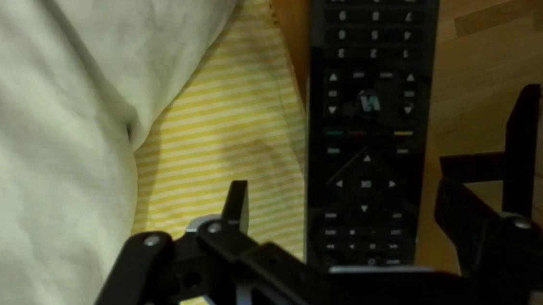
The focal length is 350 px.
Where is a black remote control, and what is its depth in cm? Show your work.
Position in the image: (373, 9)
Edges: (309, 119), (427, 124)
Size in pixels = √((427 - 309)² + (124 - 119)²) = 118 px
True size ≈ 5.4 cm
Distance = focal length · true size / size in pixels = 350 · 5.4 / 118 = 16.0 cm
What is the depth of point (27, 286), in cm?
21.9
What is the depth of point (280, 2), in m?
0.18
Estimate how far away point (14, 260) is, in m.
0.21
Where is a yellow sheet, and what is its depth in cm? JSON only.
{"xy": [226, 136], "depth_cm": 28.6}
